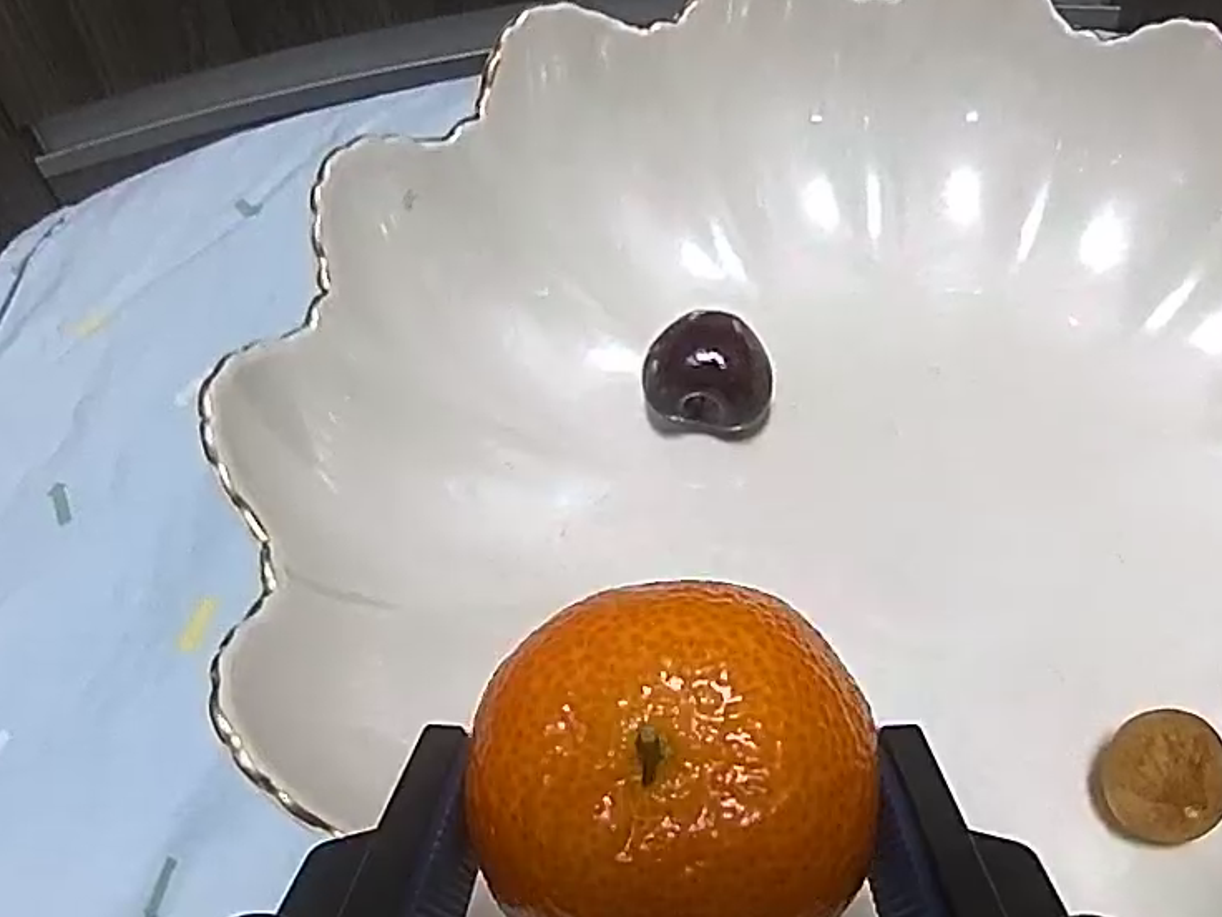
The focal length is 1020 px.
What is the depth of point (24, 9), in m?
0.379
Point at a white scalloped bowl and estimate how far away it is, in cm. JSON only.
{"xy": [1138, 407], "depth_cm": 24.4}
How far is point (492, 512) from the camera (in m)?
0.225
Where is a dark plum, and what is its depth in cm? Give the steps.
Location: (703, 371)
Edge pixels: (643, 363), (772, 380)
Size in pixels = √((772 - 643)² + (380 - 363)²) = 130 px
Physical size ≈ 3.0 cm
Distance from the camera = focal length × physical size / size in pixels = 1020 × 3.0 / 130 = 23.5 cm
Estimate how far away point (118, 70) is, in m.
0.424
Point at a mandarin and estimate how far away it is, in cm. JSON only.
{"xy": [676, 745], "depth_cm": 9.6}
